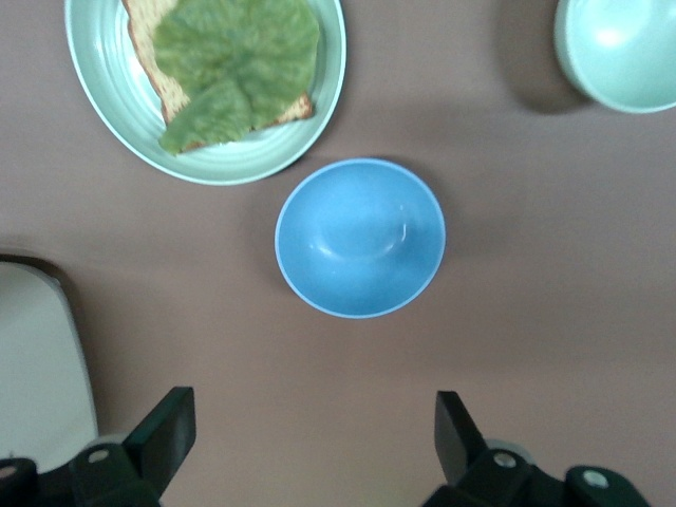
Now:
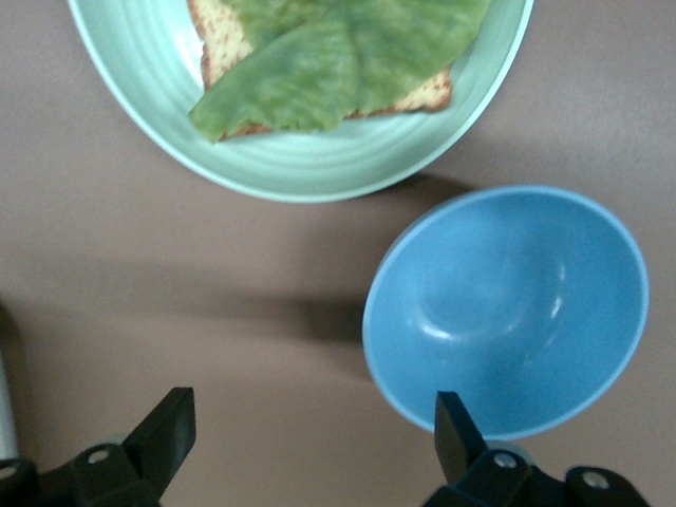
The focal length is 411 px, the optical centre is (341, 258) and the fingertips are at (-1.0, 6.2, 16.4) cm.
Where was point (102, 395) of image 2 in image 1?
[135, 325]
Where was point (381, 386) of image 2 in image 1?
[297, 292]
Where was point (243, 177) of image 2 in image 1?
[199, 174]
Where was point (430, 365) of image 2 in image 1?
[325, 275]
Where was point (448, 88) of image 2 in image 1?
[308, 105]
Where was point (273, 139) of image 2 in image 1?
[212, 148]
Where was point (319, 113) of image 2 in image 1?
[230, 132]
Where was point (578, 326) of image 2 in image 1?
[416, 244]
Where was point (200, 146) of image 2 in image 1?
[169, 158]
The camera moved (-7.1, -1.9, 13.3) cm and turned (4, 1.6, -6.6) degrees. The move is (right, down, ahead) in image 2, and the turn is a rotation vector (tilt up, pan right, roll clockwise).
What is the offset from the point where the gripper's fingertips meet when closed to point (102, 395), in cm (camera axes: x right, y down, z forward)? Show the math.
Same point in image 1: (135, 325)
Lens distortion: small
With the camera's turn undone = (135, 325) rotated by (-4, -1.6, 6.6) degrees = (110, 330)
Disparity in y = 330 - 395 = -65 px
Pixels from centre = 330 - 258 = 72 px
Depth = (focal length * move down - pixels from centre * move ahead) / disparity = (411 * (-1.9) - 72 * 13.3) / (-65) = (-780.9 - 957.6) / (-65) = -1738.5 / (-65) = 26.7 cm
Right of the camera ~ -15.6 cm
Down from the camera ~ 9.1 cm
Offset = (right, down, depth) - fingertips = (-15.6, 9.1, 26.7) - (-1.0, 6.2, 16.4) = (-14.6, 2.9, 10.3) cm
Would the fingertips close on that exact spot? no
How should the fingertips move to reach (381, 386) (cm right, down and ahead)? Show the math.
Same point in image 1: (297, 292)
Lens distortion: small
With the camera's turn undone = (297, 292) rotated by (-4, -1.6, 6.6) degrees = (280, 315)
Disparity in x = 280 - 381 = -101 px
Pixels from centre = 280 - 341 = -61 px
Depth = (focal length * move right - pixels from centre * move ahead) / disparity = (411 * (-7.1) - (-61) * 13.3) / (-101) = (-2918.1 - (-811.3)) / (-101) = -2106.8 / (-101) = 20.9 cm
Right of the camera = (x - centre x) * depth / focal length = (381 - 341) * 20.9 / 411 = 2.0 cm
Down from the camera = (y - centre y) * depth / focal length = (386 - 258) * 20.9 / 411 = 6.5 cm
Offset = (right, down, depth) - fingertips = (2.0, 6.5, 20.9) - (-1.0, 6.2, 16.4) = (3.0, 0.3, 4.5) cm
Would the fingertips close on that exact spot? no
